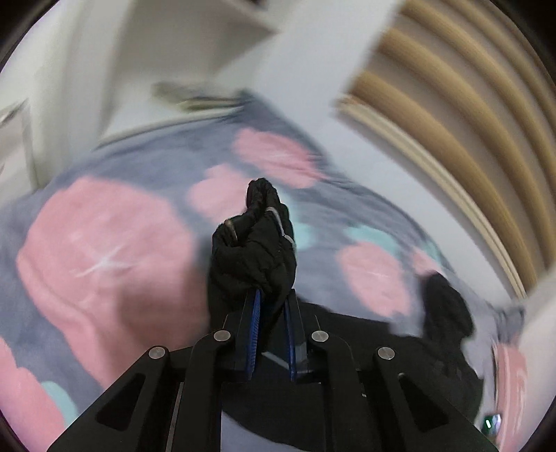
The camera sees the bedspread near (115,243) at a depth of 9.1 inches.
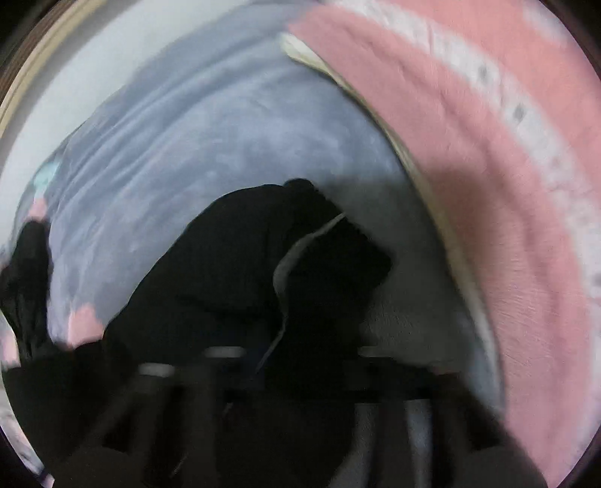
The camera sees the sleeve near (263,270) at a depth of 4.8 inches.
